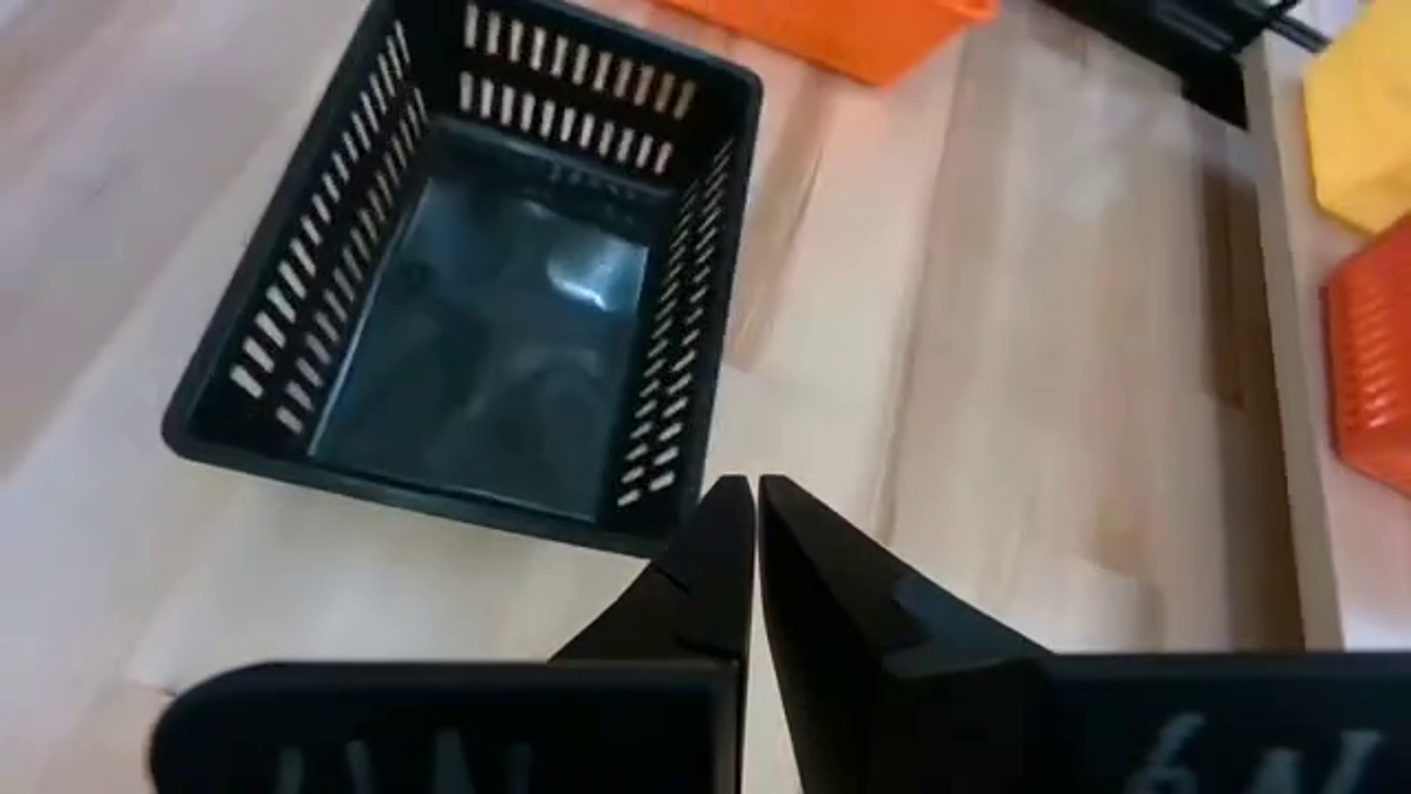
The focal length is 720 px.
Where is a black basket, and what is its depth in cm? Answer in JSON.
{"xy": [475, 287], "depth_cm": 22.7}
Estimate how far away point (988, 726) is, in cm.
4.2
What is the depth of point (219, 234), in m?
0.21
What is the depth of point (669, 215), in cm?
25.5
